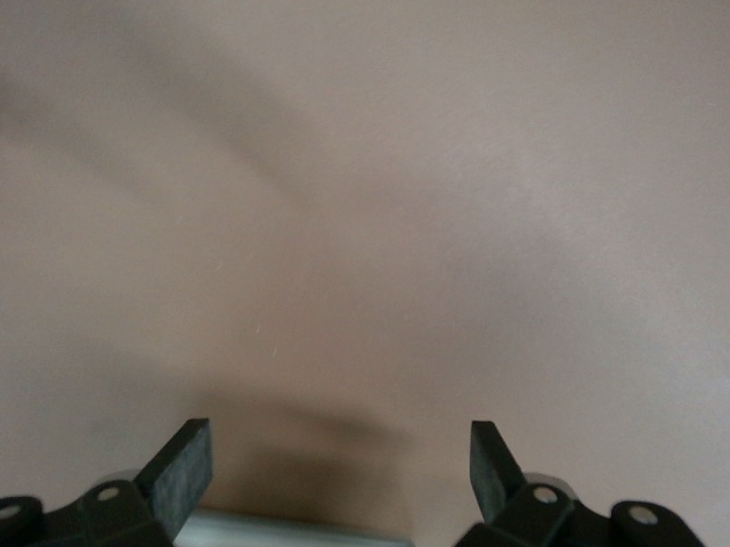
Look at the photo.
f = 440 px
<question>What distance separates pixel x=18, y=519 from the camera?</question>
<answer>approx. 9.7 cm</answer>
<question>Compared with pixel x=526, y=263, is pixel x=706, y=375 closer to the camera?</question>
<answer>no</answer>
<question>In this picture, how far from the camera is pixel x=314, y=117?</question>
<answer>approx. 27.8 cm</answer>
<question>How far would I have to move to get from pixel x=542, y=269 to pixel x=135, y=333 in a straight line?</question>
<answer>approx. 32.0 cm</answer>
<question>what depth is pixel x=542, y=269 at</question>
<answer>approx. 34.0 cm</answer>
